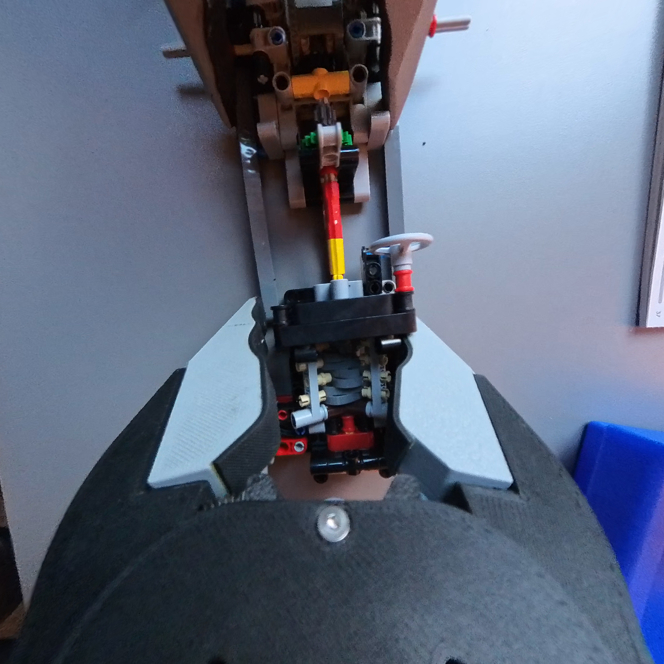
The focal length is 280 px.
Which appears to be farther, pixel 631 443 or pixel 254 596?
pixel 631 443

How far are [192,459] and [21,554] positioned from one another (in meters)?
0.20

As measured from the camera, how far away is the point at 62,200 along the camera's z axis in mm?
140

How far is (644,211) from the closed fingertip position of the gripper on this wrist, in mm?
181

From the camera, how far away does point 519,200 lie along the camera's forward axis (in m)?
0.15

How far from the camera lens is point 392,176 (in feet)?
0.47

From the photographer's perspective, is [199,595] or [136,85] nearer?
[199,595]

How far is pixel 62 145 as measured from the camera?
0.448 feet

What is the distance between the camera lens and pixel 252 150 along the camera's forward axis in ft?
0.44

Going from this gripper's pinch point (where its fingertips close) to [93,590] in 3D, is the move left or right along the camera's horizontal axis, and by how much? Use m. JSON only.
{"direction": "left", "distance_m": 0.038}

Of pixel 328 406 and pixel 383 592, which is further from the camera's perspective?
pixel 328 406

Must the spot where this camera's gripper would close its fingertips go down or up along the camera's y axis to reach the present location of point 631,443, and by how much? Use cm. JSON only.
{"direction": "down", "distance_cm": 6.5}

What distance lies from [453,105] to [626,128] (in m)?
0.10

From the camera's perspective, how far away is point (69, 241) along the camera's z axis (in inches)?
5.59

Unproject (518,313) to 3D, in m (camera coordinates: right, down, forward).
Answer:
(0.106, -0.010, 0.158)

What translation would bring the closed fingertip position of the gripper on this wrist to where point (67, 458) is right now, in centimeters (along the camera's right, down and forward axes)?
(-14.7, 8.4, 0.2)

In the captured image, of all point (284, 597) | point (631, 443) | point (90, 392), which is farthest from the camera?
point (90, 392)

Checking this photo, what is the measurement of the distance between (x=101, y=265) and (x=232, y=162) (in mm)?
86

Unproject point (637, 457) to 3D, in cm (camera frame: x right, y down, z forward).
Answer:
(13.7, 5.6, 12.5)

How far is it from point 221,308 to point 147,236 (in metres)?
0.05

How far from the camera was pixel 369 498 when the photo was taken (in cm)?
16.7

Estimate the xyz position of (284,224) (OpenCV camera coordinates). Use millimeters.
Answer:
(-25, -56, 146)

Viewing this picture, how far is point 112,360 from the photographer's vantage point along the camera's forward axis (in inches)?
5.91

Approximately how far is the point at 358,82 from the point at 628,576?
0.24 meters

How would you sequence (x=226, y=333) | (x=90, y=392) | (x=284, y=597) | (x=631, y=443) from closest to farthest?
(x=284, y=597) → (x=226, y=333) → (x=631, y=443) → (x=90, y=392)

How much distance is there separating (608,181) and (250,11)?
193mm

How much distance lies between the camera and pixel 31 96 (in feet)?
0.44
